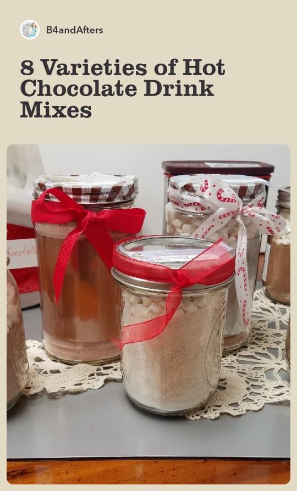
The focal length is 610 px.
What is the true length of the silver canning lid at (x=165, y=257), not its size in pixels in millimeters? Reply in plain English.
The actual length of the silver canning lid at (x=165, y=257) is close to 91 mm.

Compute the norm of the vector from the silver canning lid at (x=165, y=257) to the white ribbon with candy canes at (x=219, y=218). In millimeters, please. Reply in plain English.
The distance from the silver canning lid at (x=165, y=257) to the white ribbon with candy canes at (x=219, y=218) is 72 mm.

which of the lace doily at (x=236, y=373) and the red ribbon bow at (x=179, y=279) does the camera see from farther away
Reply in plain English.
From the camera's viewpoint, the farther of the lace doily at (x=236, y=373) and the red ribbon bow at (x=179, y=279) is the lace doily.

